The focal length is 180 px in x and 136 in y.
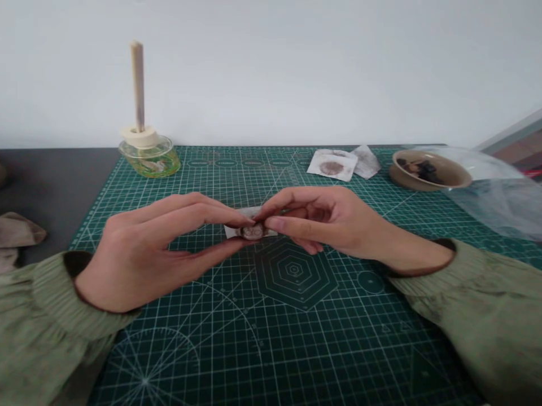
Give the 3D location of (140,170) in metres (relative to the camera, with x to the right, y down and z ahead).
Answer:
(-0.191, -0.063, 0.233)

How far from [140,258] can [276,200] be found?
0.118 m

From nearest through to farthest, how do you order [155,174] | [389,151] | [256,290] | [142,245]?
[142,245]
[256,290]
[155,174]
[389,151]

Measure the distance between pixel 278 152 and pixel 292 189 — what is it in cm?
21.4

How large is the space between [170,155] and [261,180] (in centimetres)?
14.9

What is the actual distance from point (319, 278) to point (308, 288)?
19 mm

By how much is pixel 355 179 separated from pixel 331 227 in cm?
22.2

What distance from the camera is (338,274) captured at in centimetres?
20.7

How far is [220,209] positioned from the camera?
0.123m

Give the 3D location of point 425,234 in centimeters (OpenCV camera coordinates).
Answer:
(20.5, 5.7, 26.8)

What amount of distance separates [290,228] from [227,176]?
183mm

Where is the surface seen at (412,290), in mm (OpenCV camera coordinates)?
(122, 102, 172)

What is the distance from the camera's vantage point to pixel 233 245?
0.149 meters

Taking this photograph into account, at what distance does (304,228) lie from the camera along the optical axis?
14.4 cm

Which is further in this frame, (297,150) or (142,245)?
(297,150)

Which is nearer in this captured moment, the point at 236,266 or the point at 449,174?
the point at 236,266

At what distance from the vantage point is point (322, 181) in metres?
0.314

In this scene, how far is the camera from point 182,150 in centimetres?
30.8

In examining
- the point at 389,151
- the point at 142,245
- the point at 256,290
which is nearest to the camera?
the point at 142,245

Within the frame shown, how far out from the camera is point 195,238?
0.173 metres

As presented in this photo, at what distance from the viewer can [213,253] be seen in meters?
0.138

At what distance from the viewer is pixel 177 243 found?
166 millimetres
